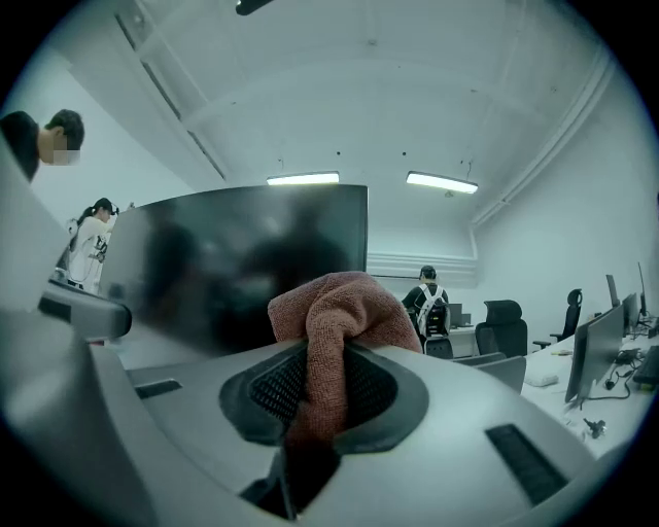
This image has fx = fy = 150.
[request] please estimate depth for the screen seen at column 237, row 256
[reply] 0.16 m from the camera.
